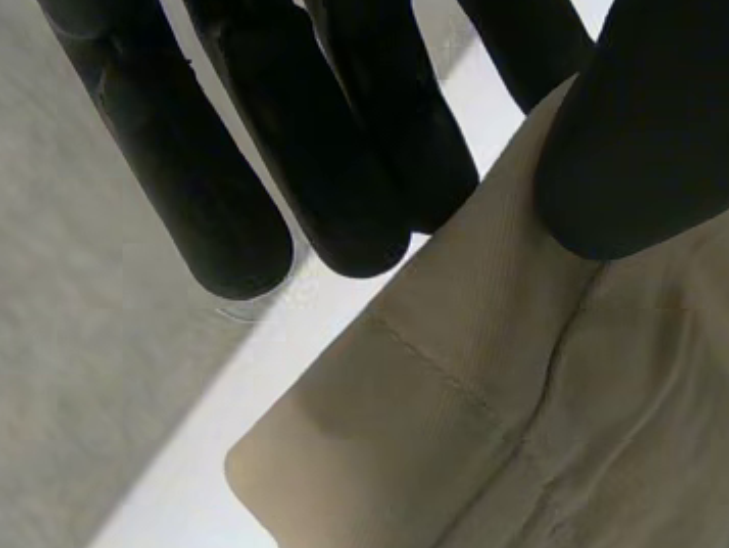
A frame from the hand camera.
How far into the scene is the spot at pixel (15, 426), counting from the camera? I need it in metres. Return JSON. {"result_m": 0.763}
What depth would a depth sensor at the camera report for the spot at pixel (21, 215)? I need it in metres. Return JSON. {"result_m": 0.756}
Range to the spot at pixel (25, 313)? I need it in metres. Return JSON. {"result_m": 0.763}
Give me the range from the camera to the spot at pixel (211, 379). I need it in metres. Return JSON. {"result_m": 0.852}
